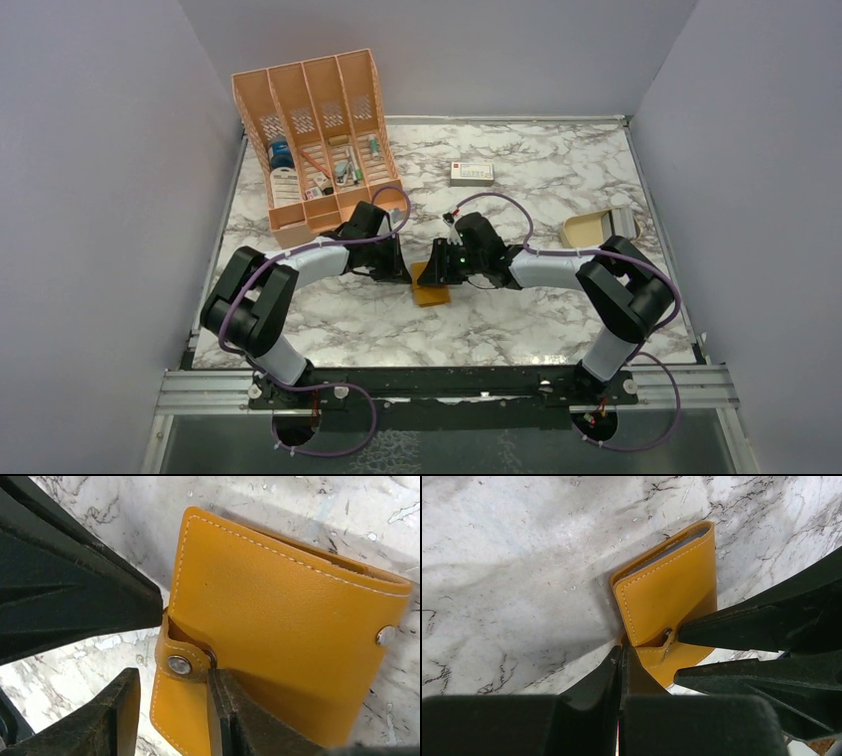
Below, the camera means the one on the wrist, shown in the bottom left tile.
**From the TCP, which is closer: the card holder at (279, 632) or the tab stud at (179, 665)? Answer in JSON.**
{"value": "tab stud"}

